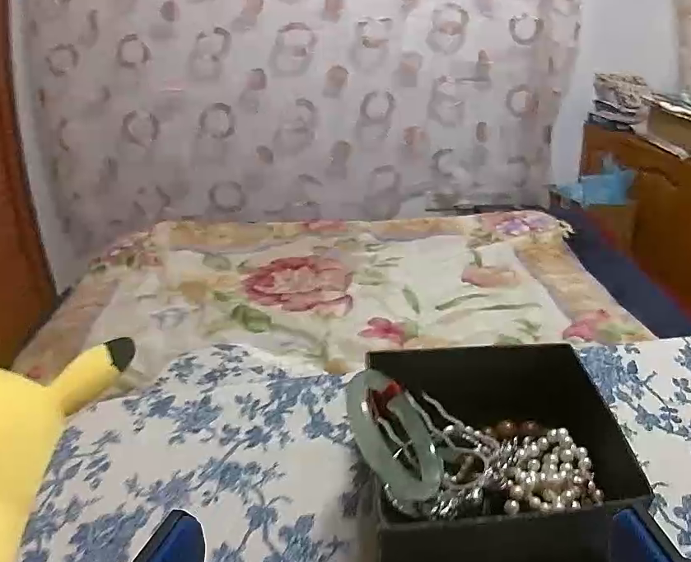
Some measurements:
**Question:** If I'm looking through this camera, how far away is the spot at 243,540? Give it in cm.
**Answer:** ~24.4 centimeters

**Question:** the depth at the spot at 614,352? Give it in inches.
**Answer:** ~14.6 inches

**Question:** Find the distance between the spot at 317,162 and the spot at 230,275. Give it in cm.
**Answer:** ~100.5 centimeters

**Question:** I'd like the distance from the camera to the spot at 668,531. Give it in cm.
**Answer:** ~21.6 centimeters

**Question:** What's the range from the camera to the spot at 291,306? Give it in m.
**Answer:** ~1.063 meters

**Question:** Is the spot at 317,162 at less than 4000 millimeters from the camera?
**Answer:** yes

